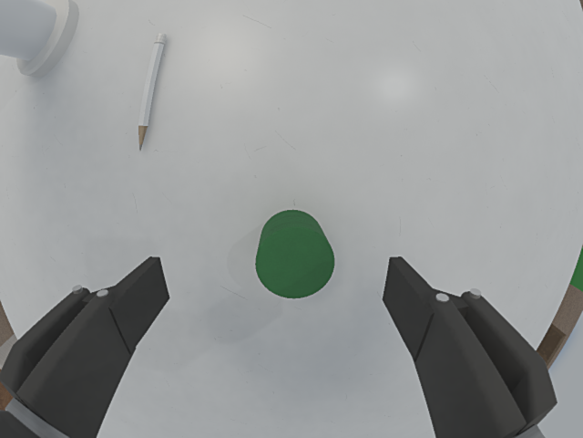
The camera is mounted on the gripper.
1. Is the cylinder near (293,255) less than 22 centimetres away from where the picture was taken? Return a boolean.
True
2. If you measured straight from the cylinder near (293,255) to the pencil near (150,86) with a ruler, what would you get in cm?
16.0 centimetres.
3. how far away is the pencil near (150,86) from the camera in this shot
Report lengths in cm.
14.9 centimetres.
4. Give the depth of the spot at (154,236) relative to the camera. Report lengths in cm.
18.7 centimetres.
5. Camera distance of the spot at (352,58) in cm?
15.8 centimetres.
